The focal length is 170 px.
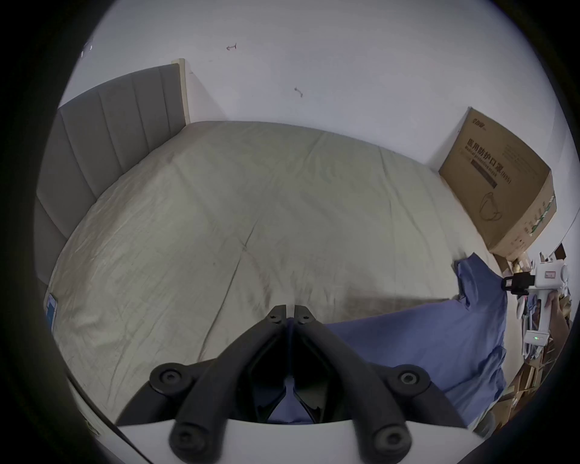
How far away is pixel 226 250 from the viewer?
0.27m

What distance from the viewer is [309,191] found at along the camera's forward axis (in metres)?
0.39

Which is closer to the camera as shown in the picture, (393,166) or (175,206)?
(175,206)

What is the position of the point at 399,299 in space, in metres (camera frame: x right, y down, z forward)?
(0.192, 0.117, 0.247)

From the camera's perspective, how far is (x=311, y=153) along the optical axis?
52.8 centimetres

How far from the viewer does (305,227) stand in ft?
1.05

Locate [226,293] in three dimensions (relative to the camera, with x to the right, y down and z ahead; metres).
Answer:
(-0.092, 0.087, 0.225)

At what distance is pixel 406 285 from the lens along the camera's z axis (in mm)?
264

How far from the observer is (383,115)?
24.60 inches

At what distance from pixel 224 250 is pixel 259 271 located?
69mm

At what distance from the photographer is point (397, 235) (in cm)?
34.1

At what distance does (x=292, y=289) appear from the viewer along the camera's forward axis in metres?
0.24

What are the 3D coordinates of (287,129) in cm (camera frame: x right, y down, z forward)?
(-1.4, -45.4, 66.7)

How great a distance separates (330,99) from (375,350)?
35.01 inches

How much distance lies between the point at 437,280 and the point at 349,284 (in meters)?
0.23

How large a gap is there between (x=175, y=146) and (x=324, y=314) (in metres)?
0.72

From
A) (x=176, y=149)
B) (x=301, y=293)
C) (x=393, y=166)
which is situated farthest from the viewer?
(x=393, y=166)

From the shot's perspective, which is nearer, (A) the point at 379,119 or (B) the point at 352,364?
(B) the point at 352,364

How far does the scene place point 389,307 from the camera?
9.30 inches

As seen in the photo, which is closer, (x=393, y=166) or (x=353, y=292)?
(x=353, y=292)

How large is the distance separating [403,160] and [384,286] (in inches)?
28.78

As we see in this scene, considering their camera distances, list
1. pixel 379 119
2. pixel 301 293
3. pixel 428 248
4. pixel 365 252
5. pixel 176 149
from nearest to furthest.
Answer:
pixel 301 293
pixel 365 252
pixel 428 248
pixel 176 149
pixel 379 119

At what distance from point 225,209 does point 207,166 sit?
0.19 m
